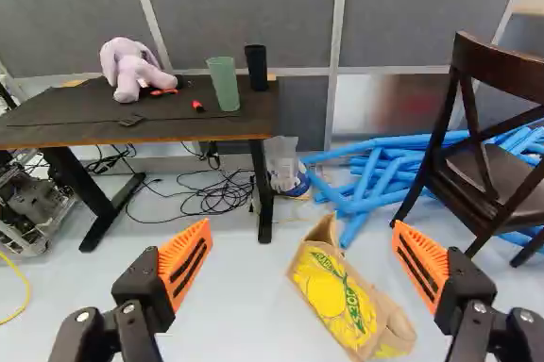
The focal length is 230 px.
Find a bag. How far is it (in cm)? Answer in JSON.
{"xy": [340, 297], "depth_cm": 78.8}
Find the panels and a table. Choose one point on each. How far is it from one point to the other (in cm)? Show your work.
Panels: pixel (246, 0), depth ≈ 96.3 cm
Table: pixel (62, 118), depth ≈ 76.9 cm
Offset in the image plane ≈ 82.0 cm
Depth offset = 96.3 - 76.9 = 19.4 cm
Straight-line distance = √(offset in the image plane² + depth offset²) = √(82.0² + 19.4²) = 84.3 cm
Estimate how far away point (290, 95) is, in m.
1.27
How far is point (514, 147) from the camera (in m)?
1.27
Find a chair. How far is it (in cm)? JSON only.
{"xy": [535, 77], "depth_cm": 46.5}
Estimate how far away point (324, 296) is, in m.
0.84
